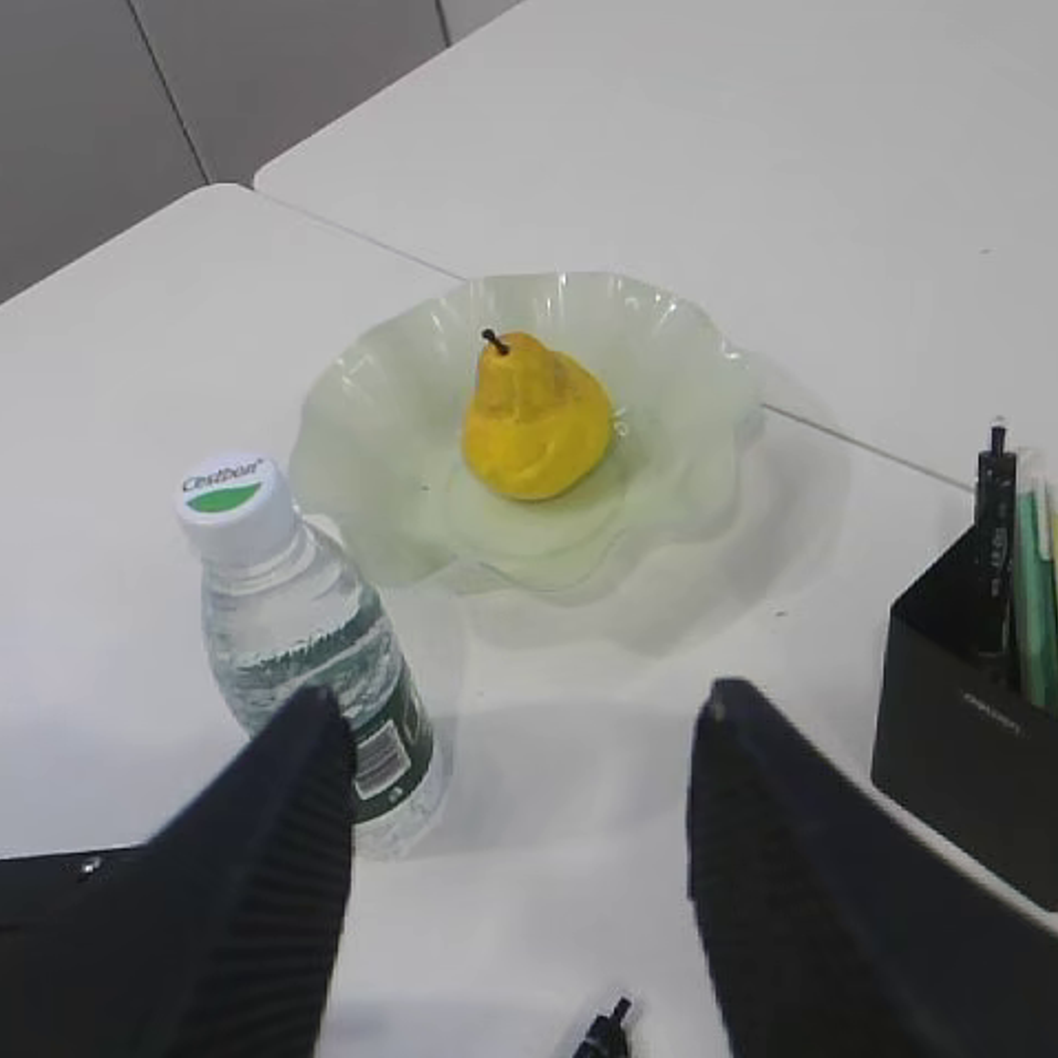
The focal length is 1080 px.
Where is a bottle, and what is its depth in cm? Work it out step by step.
Location: (305, 639)
Edges: (222, 692), (390, 620)
Size in pixels = √((390 − 222)² + (692 − 620)²) = 183 px
Real size ≈ 5.8 cm
Distance = focal length × real size ÷ size in pixels = 1080 × 5.8 ÷ 183 = 34.2 cm
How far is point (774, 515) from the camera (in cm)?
50.6
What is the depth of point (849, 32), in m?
0.841
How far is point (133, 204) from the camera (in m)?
1.311
